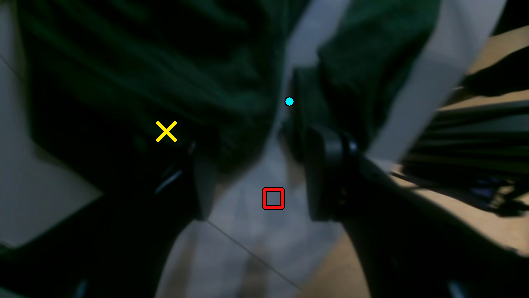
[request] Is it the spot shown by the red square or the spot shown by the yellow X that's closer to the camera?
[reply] The spot shown by the yellow X is nearer the lens.
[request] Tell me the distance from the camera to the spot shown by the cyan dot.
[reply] Looks like 163 millimetres.
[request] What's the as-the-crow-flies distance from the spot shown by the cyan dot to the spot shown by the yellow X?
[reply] Best guess: 85 millimetres.
